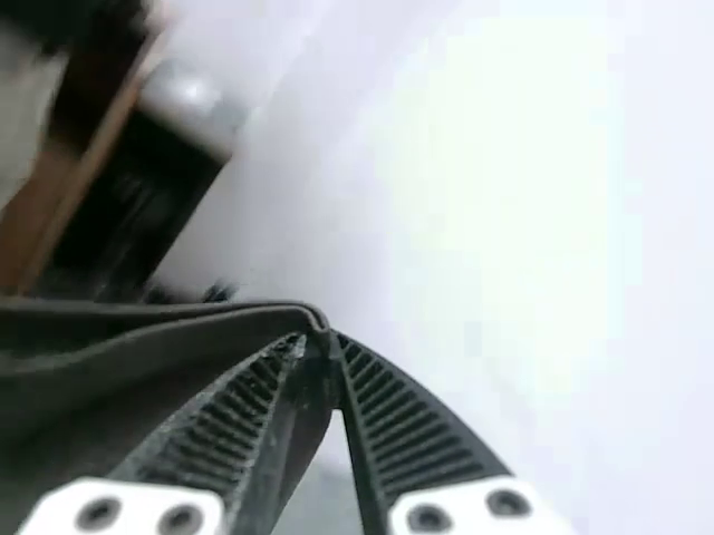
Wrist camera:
real distance point (269, 216) to the pale wall at (537, 167) = 29 inches
distance from point (239, 57) to point (537, 232) = 43 inches
the pale wall at (537, 167) z distance from camera = 29 inches
camera range to point (269, 216) = 51 inches
point (504, 312) vs point (638, 443) nearer = point (638, 443)
camera proximity point (423, 328) vs point (239, 57) = point (423, 328)
d(point (504, 312), point (423, 328)) = 6 inches
